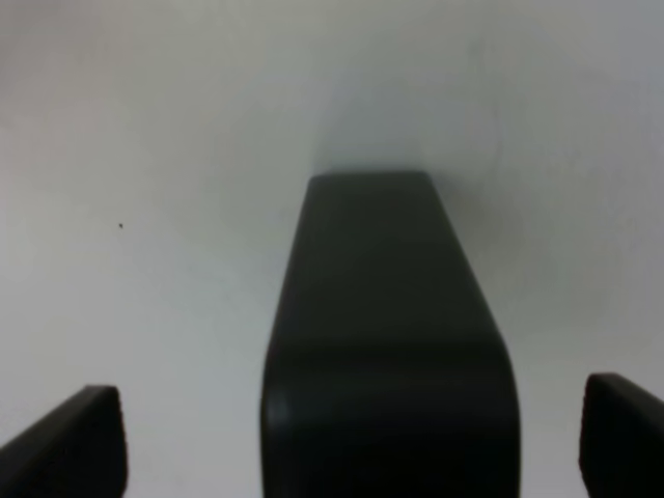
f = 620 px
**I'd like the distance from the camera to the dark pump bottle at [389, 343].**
The dark pump bottle at [389, 343] has a depth from the camera of 8.3 cm.

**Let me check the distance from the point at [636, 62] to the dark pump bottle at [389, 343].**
The vector from the point at [636, 62] to the dark pump bottle at [389, 343] has a length of 11.7 cm.

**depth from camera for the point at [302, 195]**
The point at [302, 195] sits 17.1 cm from the camera.

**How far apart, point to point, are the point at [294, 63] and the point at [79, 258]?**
The point at [79, 258] lies at a distance from the point at [294, 63] of about 8.2 cm.

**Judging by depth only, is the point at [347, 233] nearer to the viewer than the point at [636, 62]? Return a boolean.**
True

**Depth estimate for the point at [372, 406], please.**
From where the picture was taken, the point at [372, 406] is about 8.0 cm away.

